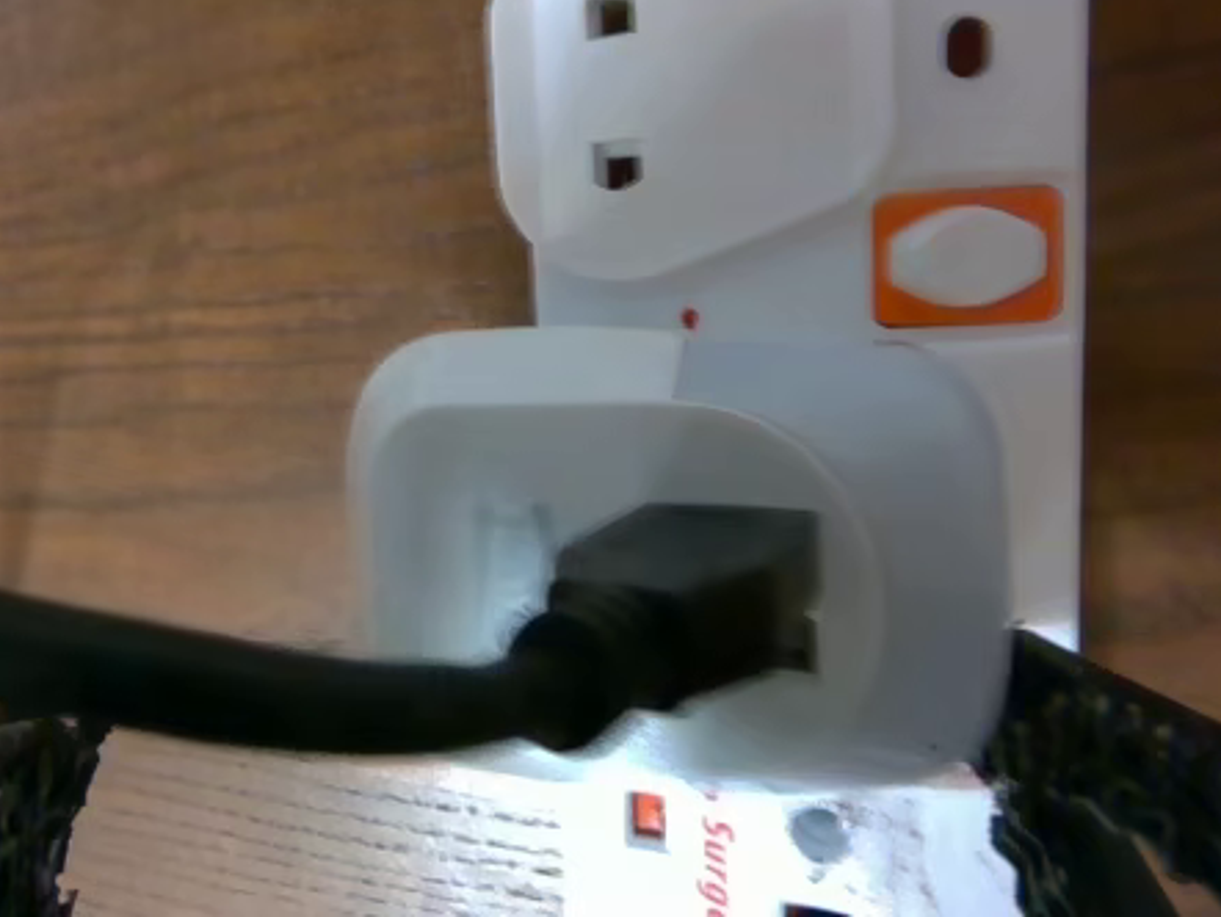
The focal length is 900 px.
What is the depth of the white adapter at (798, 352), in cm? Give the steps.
Physical size ≈ 7.8 cm
Edge pixels: (409, 346), (1077, 357)
Apparent size = √((1077 - 409)² + (357 - 346)²) = 668 px
Distance = focal length × physical size / apparent size = 900 × 7.8 / 668 = 10.5 cm
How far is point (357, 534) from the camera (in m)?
0.103
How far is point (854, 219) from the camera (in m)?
0.104
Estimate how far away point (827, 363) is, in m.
0.085
